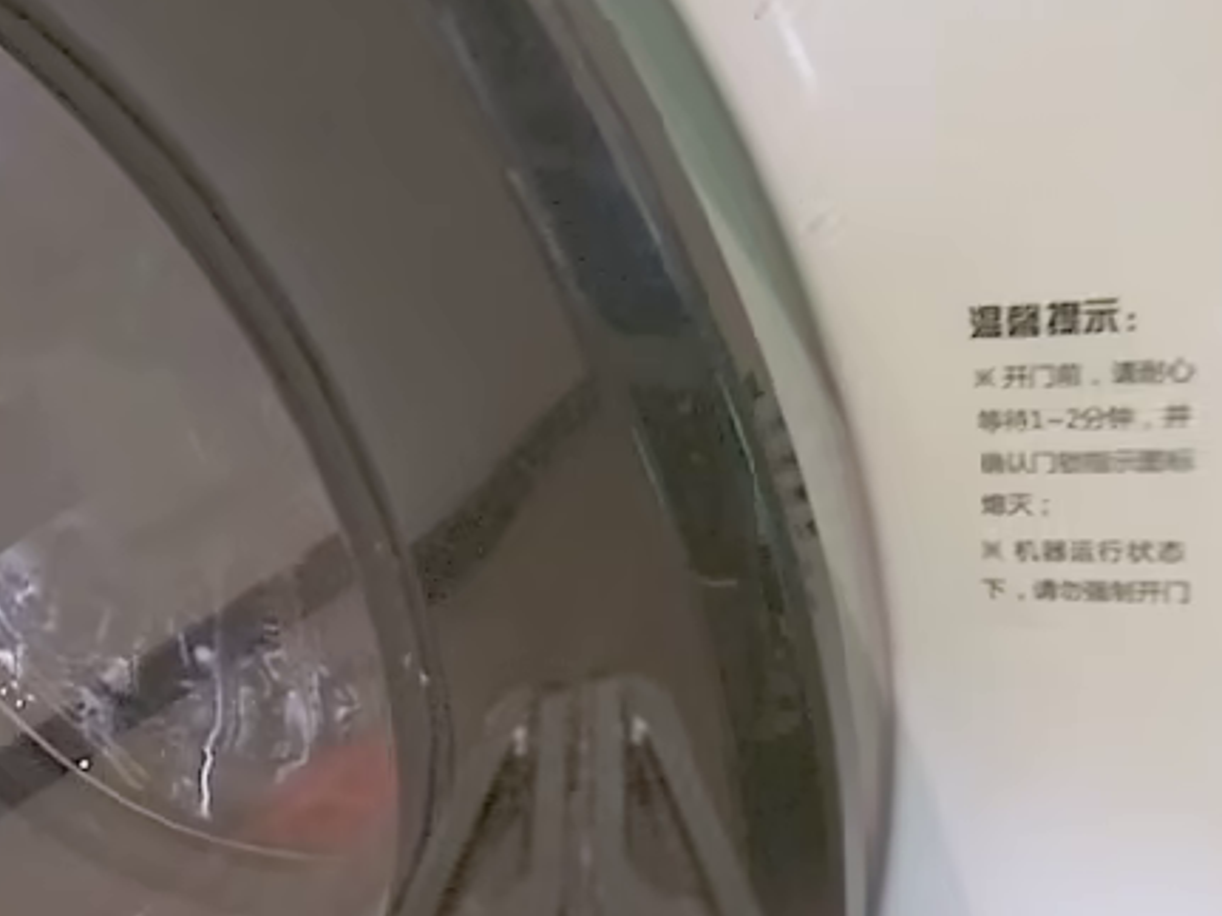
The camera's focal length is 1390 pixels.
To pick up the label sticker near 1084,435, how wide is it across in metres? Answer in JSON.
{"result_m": 0.03}
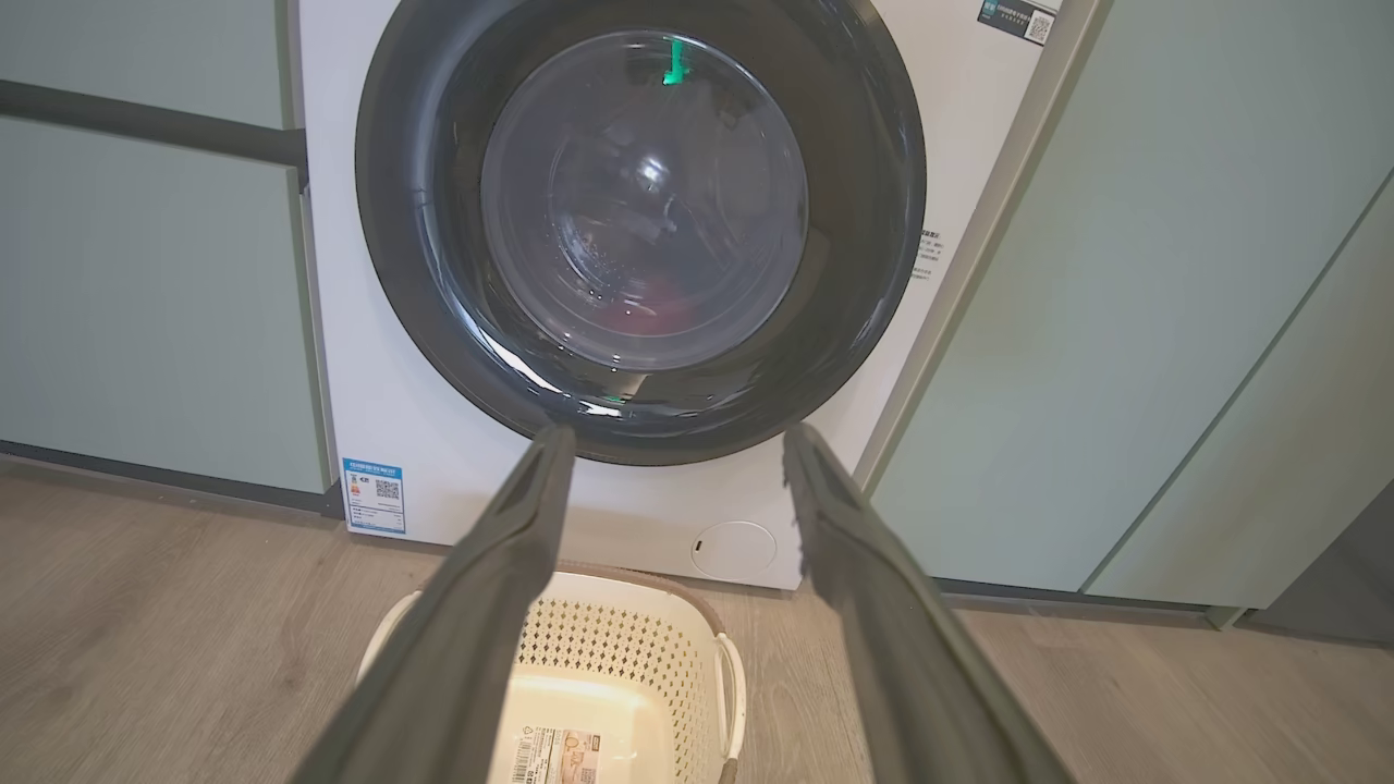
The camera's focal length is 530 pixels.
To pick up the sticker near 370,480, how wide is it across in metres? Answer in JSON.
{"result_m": 0.07}
